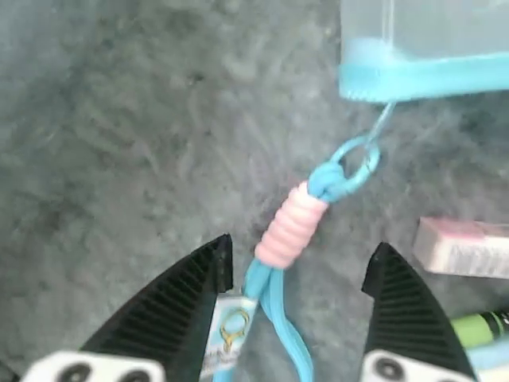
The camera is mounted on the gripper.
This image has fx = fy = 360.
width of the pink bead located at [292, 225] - 1.6 cm.
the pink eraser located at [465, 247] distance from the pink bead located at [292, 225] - 6.4 cm.
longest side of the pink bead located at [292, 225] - 3.2 cm.
